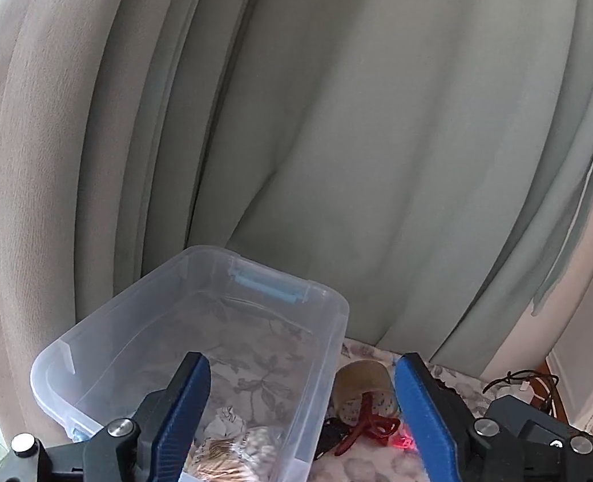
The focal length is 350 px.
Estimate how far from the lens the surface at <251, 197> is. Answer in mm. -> 531 mm.
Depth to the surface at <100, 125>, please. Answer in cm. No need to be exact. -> 25 cm.
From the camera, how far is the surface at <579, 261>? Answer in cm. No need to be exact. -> 49 cm.
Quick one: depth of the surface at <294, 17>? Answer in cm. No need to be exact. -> 42 cm.
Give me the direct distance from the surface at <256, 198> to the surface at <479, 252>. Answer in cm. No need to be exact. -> 35 cm.
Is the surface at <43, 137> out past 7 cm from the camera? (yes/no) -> Yes.
